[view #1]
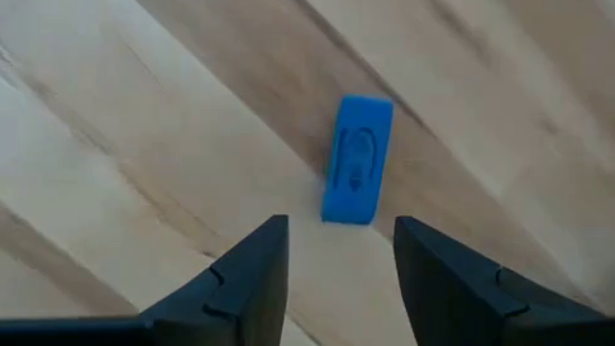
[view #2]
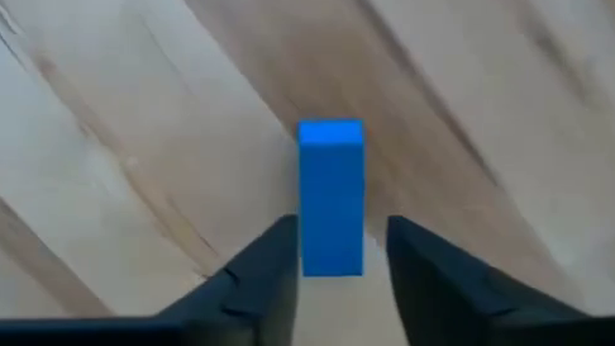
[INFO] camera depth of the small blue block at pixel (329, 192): 10.6 cm
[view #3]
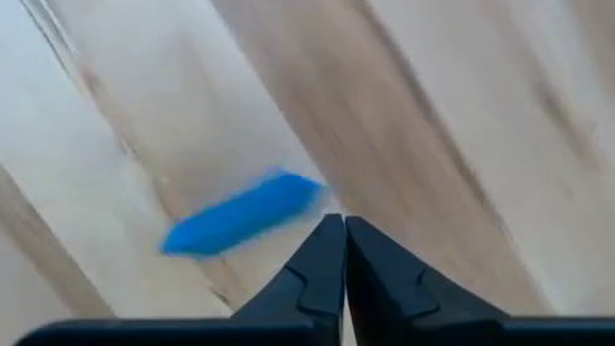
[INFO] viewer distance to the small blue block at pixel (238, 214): 14.0 cm
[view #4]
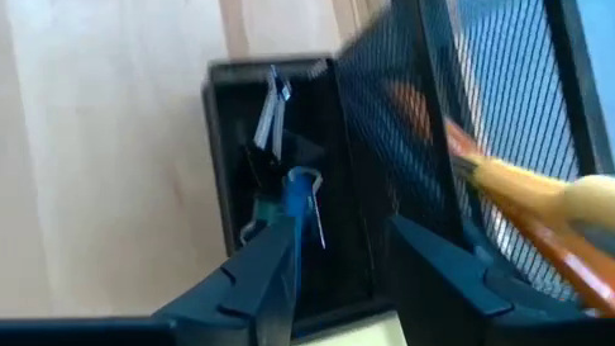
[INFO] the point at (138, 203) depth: 17.6 cm
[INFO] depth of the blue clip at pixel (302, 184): 17.5 cm
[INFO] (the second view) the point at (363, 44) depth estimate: 12.2 cm
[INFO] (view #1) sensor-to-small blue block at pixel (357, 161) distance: 15.4 cm
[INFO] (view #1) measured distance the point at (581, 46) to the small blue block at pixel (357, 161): 10.4 cm
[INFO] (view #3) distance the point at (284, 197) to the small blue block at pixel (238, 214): 1.7 cm
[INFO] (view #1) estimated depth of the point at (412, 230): 9.5 cm
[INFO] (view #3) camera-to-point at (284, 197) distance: 14.0 cm
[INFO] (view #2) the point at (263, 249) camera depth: 8.3 cm
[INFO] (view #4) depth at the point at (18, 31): 16.7 cm
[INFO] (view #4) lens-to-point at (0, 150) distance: 16.2 cm
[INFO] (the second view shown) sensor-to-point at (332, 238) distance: 10.8 cm
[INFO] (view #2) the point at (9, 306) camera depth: 14.2 cm
